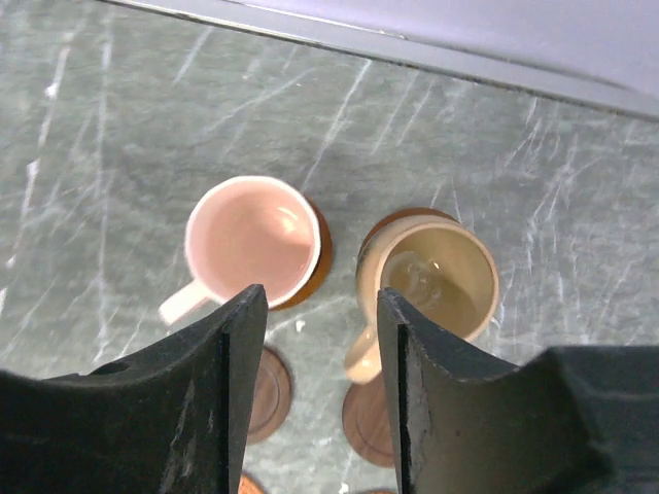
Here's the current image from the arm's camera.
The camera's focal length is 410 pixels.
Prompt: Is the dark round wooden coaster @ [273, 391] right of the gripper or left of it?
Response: left

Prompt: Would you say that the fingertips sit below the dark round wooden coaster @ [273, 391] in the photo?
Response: nope

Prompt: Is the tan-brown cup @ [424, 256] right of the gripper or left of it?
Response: right

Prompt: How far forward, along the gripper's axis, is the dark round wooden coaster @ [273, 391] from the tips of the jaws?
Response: ~4.1cm

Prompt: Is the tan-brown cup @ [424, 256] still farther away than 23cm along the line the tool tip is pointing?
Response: nope

